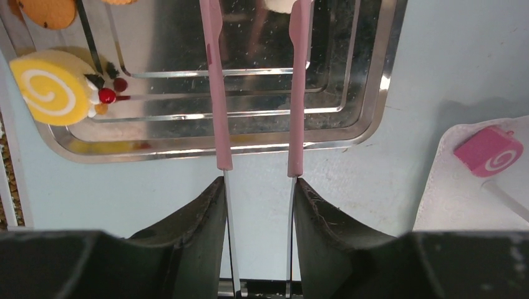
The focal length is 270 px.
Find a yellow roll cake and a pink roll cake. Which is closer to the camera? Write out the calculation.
Yellow roll cake: at (50, 87), depth ~ 21.4 cm
Pink roll cake: at (488, 151), depth ~ 31.4 cm
Comparison: 21.4 < 31.4
Answer: yellow roll cake
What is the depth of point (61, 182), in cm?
29.7
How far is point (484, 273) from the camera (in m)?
0.031
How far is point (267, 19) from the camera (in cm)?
24.5
